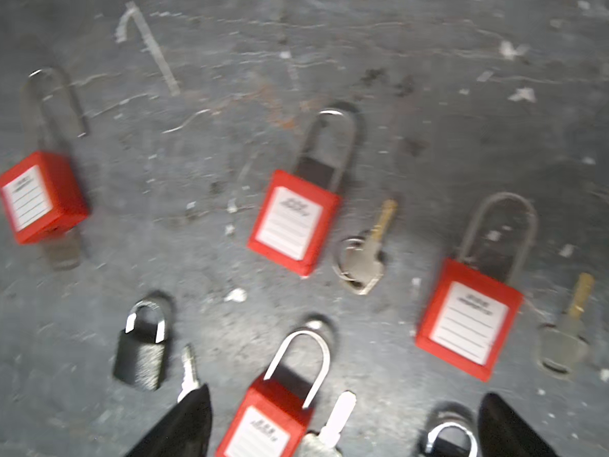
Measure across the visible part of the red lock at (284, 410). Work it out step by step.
Physical size ~ 3.8 cm
Edges: (247, 390), (309, 425)
Apparent size = sqrt((309 - 247)**2 + (425 - 390)**2) = 71 px
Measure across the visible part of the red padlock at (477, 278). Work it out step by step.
Physical size ~ 4.0 cm
Edges: (444, 264), (522, 297)
Apparent size = sqrt((522 - 444)**2 + (297 - 264)**2) = 85 px
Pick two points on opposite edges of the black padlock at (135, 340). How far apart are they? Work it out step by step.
Physical size ~ 3.0 cm
Edges: (119, 338), (165, 346)
Apparent size = sqrt((165 - 119)**2 + (346 - 338)**2) = 47 px
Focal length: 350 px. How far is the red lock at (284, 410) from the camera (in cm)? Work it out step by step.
Distance = focal length * physical size / apparent size = 350 * 3.8 / 71 = 18.7 cm
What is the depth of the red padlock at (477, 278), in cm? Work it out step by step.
Distance = focal length * physical size / apparent size = 350 * 4.0 / 85 = 16.5 cm
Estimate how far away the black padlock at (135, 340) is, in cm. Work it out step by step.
Distance = focal length * physical size / apparent size = 350 * 3.0 / 47 = 22.3 cm
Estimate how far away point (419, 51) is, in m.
0.198
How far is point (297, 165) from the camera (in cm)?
21.1
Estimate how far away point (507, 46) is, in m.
0.190
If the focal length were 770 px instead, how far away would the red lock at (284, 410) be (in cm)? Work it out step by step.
Distance = focal length * physical size / apparent size = 770 * 3.8 / 71 = 41.2 cm
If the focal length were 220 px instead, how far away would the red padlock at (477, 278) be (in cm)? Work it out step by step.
Distance = focal length * physical size / apparent size = 220 * 4.0 / 85 = 10.4 cm
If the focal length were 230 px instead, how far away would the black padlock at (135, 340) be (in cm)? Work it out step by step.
Distance = focal length * physical size / apparent size = 230 * 3.0 / 47 = 14.7 cm
